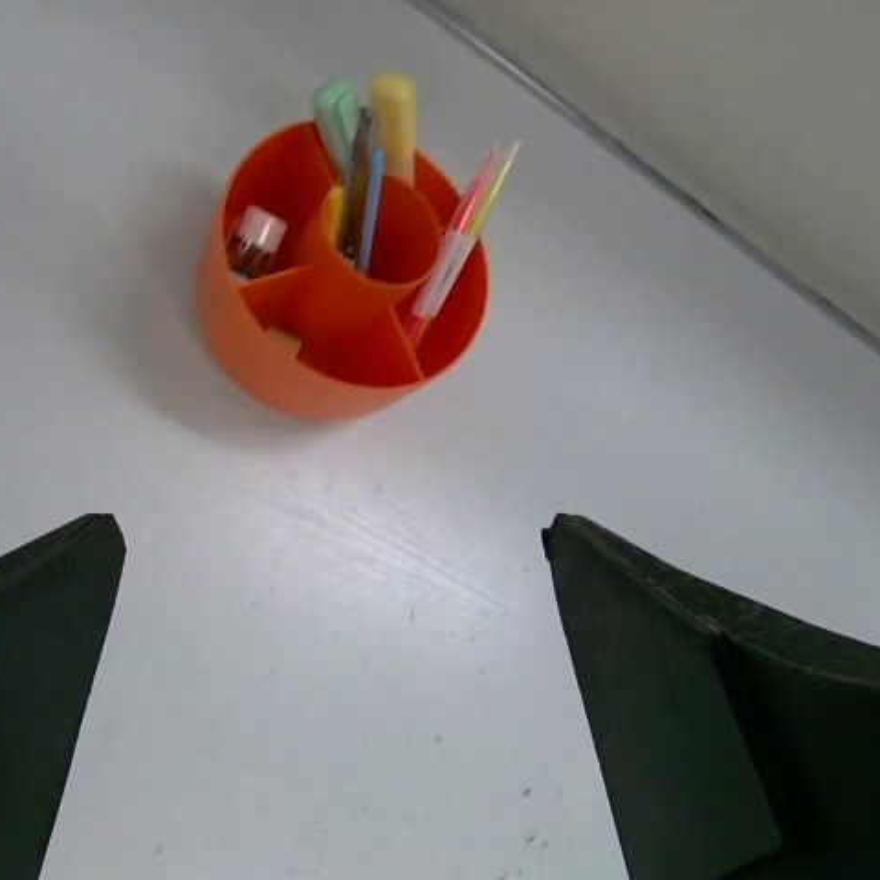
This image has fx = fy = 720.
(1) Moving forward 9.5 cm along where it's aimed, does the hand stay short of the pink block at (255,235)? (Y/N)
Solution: Y.
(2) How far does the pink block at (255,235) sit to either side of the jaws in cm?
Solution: 4.5 to the left
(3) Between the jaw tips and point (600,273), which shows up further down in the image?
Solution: The jaw tips.
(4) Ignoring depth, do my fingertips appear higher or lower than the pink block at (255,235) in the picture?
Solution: Lower.
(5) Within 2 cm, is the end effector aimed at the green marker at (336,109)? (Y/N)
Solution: N.
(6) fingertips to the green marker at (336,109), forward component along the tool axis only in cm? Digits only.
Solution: 26.7
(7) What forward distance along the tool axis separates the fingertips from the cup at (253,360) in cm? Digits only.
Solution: 18.1
